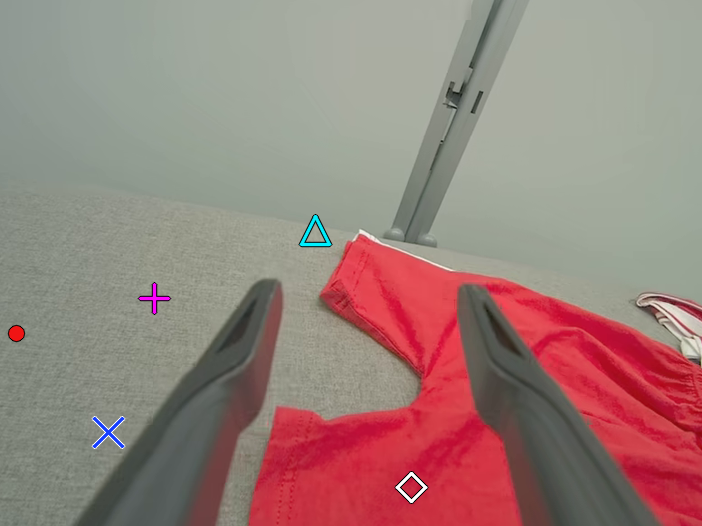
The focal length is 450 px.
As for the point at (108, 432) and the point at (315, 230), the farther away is the point at (315, 230).
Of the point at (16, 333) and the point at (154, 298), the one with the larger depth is the point at (154, 298).
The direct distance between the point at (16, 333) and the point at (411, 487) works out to 21.3 centimetres.
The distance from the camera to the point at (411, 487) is 20.3 centimetres.
